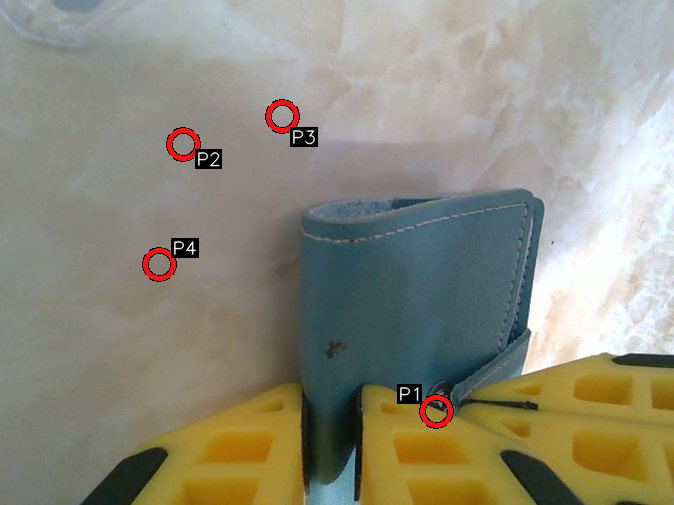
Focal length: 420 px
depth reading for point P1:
7.7 cm
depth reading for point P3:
7.5 cm
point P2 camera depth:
6.6 cm
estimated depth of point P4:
7.0 cm
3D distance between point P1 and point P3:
6.1 cm
